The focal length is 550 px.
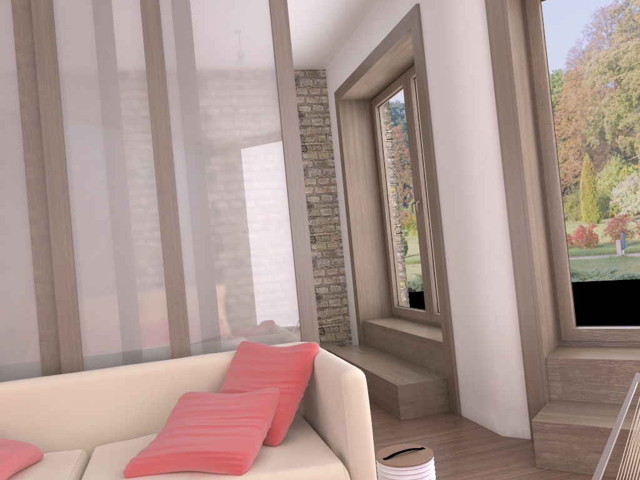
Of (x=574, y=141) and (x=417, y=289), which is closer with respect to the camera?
(x=574, y=141)

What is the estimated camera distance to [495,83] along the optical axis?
10.7ft

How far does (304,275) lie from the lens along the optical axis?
3082mm

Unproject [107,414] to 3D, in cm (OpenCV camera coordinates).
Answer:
(-98, 80, 256)

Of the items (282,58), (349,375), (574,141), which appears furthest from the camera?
(574,141)

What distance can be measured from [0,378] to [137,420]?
781 millimetres

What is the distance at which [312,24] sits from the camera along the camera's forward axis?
16.2 ft

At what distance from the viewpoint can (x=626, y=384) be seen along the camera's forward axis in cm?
295

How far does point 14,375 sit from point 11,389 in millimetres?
356

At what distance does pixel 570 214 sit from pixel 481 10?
1.35 m

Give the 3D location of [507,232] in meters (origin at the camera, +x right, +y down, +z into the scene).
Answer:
(1.11, -0.04, 3.28)

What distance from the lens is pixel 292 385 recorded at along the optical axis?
2383 millimetres

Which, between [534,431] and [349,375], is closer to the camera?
[349,375]

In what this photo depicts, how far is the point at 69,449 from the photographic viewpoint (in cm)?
251

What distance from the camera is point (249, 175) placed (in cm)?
305

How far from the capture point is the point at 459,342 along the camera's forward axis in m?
3.76

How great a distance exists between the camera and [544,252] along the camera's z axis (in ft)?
11.1

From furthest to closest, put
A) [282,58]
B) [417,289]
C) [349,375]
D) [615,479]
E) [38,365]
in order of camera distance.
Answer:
[417,289] → [282,58] → [38,365] → [615,479] → [349,375]

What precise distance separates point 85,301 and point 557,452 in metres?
2.51

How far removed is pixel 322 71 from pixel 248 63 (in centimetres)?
325

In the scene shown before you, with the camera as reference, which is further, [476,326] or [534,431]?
[476,326]

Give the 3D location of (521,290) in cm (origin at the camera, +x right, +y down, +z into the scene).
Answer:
(117, 30, 322)

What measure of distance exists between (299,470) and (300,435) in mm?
372
